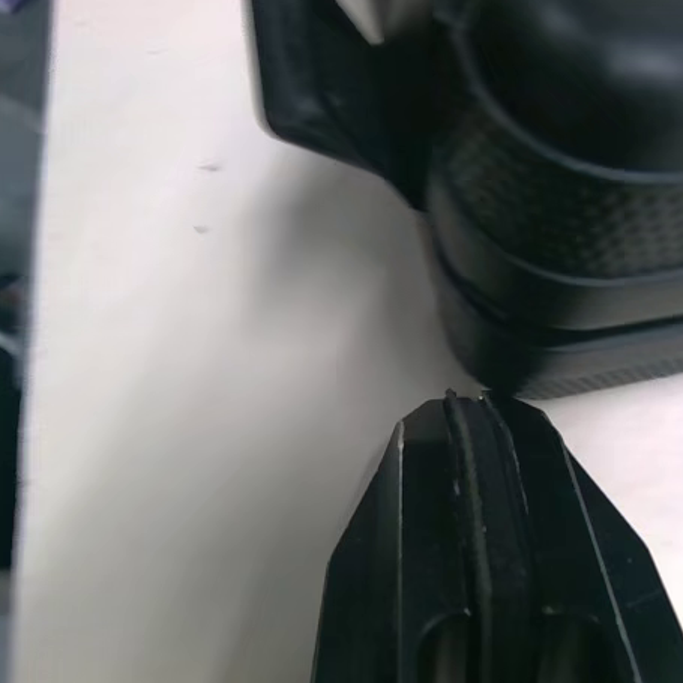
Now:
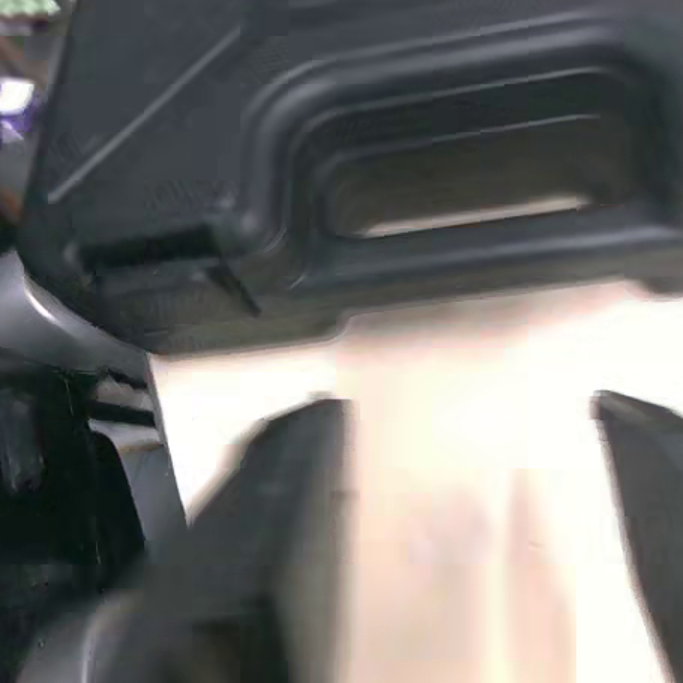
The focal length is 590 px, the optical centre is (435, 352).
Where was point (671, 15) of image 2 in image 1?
out of view
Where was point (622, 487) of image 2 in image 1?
on the gripper
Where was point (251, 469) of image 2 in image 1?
on the gripper
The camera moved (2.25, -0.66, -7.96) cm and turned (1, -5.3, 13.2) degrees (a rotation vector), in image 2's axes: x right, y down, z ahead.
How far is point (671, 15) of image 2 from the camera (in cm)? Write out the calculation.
Match in image 1: out of view, so can't triangulate
Estimated depth ≈ 14.7 cm
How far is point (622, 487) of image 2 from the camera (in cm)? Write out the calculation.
Match in image 1: it moves with the camera, so can't triangulate
Estimated depth ≈ 9.2 cm
